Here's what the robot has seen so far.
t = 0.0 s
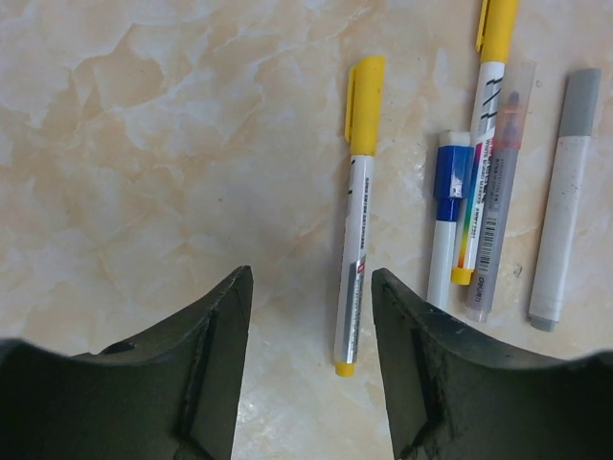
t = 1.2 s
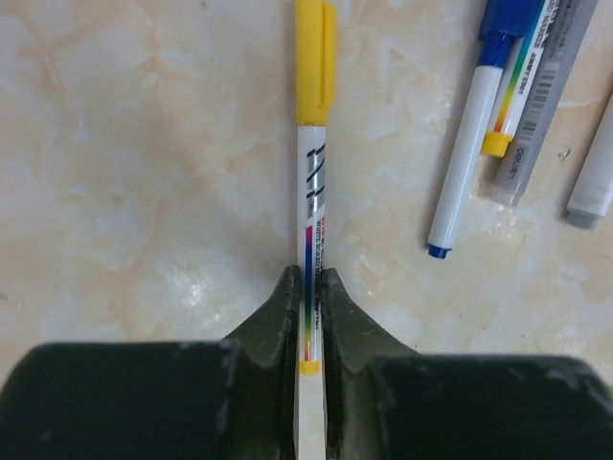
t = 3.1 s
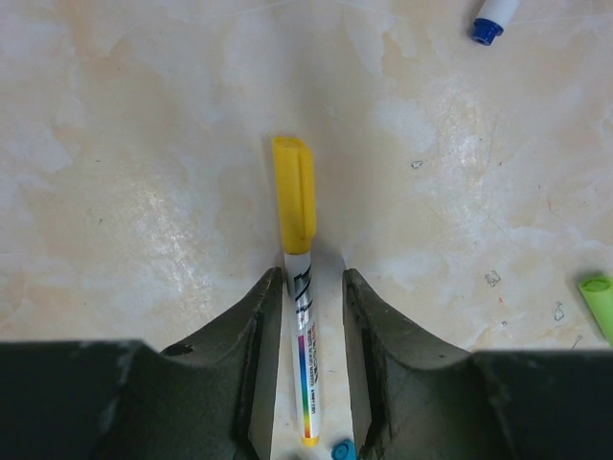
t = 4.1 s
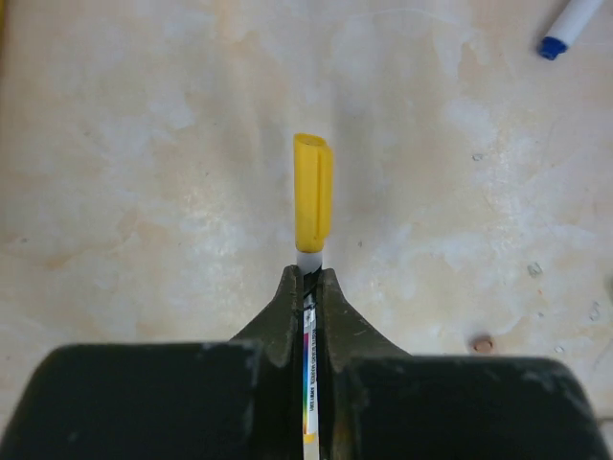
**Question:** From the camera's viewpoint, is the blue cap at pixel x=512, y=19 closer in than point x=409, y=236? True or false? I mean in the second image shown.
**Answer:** True

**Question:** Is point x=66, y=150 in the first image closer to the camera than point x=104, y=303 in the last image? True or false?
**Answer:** True

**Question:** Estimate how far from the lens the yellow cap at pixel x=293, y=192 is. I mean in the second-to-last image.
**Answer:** 13.2 centimeters

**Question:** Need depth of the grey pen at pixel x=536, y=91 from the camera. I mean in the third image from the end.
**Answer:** 13.2 centimeters

